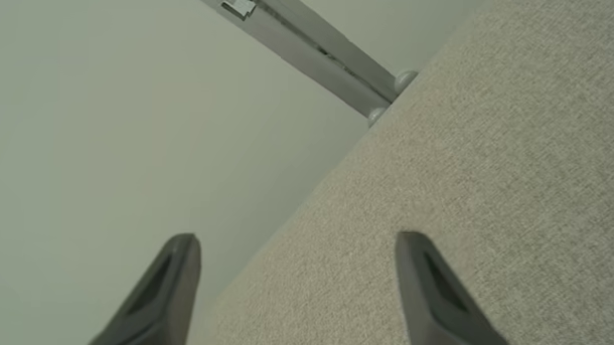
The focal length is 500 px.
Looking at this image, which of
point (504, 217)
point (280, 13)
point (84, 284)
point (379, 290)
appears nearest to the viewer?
point (504, 217)

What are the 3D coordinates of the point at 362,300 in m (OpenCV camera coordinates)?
(0.032, 0.073, 0.282)

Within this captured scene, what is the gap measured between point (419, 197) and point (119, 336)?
0.779ft

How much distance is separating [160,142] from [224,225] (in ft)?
0.549

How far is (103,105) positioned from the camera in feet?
2.154

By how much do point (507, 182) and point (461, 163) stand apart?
1.60 inches

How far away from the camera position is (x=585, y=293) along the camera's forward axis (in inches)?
7.31

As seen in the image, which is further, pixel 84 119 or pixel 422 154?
pixel 84 119

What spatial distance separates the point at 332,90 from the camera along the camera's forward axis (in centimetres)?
69.1

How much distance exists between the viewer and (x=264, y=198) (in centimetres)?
75.5

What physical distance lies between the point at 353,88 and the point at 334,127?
0.061 m

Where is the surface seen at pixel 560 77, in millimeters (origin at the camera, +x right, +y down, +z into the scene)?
(127, -47, 258)

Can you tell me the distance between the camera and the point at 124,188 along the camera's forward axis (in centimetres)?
71.6

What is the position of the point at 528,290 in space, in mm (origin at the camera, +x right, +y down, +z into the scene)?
(91, 48, 204)

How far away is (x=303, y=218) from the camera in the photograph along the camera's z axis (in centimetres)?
42.2

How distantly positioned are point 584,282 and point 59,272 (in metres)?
0.777

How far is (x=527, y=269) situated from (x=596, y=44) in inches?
4.73

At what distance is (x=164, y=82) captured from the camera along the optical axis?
0.653 m

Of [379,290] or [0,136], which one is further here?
[0,136]

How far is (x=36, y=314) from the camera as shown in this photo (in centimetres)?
80.3

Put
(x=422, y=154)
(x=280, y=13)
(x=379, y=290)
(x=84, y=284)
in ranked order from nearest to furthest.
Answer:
(x=379, y=290) → (x=422, y=154) → (x=280, y=13) → (x=84, y=284)

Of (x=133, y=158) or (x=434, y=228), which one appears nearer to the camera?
(x=434, y=228)

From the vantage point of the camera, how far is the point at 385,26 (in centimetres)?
65.8
